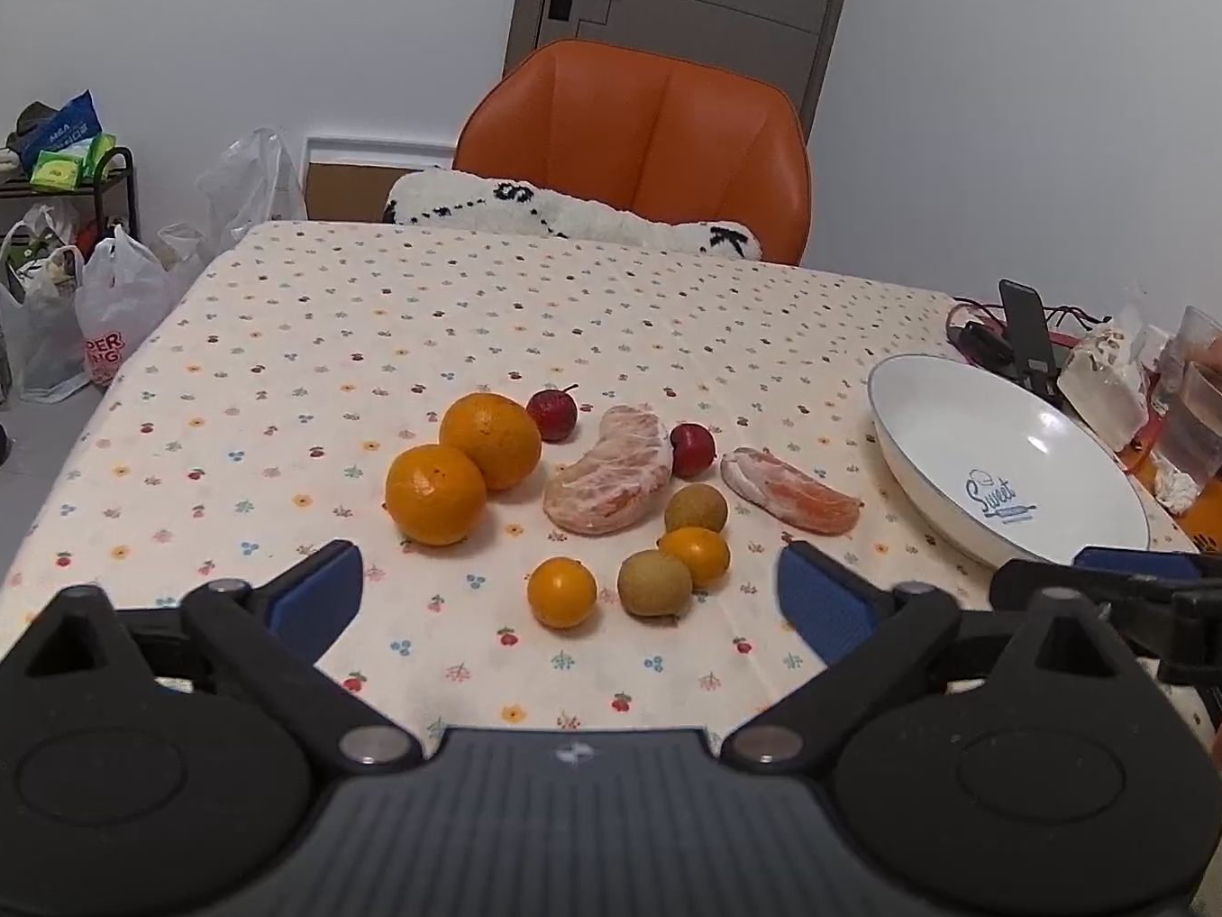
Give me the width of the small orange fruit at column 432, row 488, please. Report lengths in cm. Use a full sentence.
The true width of the small orange fruit at column 432, row 488 is 4 cm.
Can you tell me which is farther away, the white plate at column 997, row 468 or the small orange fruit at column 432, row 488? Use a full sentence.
Looking at the white plate at column 997, row 468 and the small orange fruit at column 432, row 488, the one further back is the white plate.
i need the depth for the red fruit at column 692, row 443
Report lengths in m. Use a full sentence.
Seen from the camera, the red fruit at column 692, row 443 lies at a depth of 0.31 m.
